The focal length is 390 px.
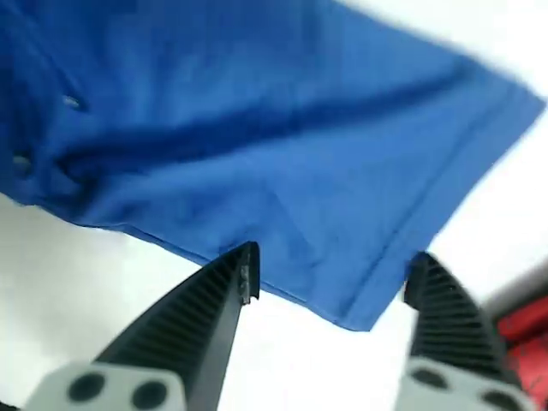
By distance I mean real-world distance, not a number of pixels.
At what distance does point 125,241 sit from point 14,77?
0.097m

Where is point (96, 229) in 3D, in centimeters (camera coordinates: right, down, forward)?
(-10.3, 1.3, 21.5)

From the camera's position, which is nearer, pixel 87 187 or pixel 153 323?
pixel 153 323

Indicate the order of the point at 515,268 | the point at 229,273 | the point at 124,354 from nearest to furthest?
the point at 124,354 → the point at 229,273 → the point at 515,268

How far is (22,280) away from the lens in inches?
8.93

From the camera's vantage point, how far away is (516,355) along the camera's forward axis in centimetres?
21.7

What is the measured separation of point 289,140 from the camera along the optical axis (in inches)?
7.54

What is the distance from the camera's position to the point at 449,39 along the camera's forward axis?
182mm

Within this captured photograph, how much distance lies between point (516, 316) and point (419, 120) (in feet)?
0.437

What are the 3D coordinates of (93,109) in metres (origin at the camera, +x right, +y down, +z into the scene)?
(-0.090, -0.046, 0.186)

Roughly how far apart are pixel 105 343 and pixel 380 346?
0.174m

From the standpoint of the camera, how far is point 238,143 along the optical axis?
0.193 metres

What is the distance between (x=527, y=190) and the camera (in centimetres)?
20.7

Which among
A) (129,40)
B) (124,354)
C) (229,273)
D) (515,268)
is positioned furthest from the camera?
(515,268)

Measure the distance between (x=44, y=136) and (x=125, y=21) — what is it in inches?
2.65

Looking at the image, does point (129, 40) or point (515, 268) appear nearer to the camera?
point (129, 40)

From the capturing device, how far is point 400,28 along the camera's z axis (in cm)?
18.0

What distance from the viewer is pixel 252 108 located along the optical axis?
19.1 centimetres

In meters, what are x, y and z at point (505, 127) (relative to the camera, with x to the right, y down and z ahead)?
(0.112, -0.040, 0.195)

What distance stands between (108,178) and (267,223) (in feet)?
0.276

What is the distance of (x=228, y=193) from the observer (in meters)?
0.204

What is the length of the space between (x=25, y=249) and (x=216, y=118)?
5.30 inches

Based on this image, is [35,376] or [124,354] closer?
[124,354]
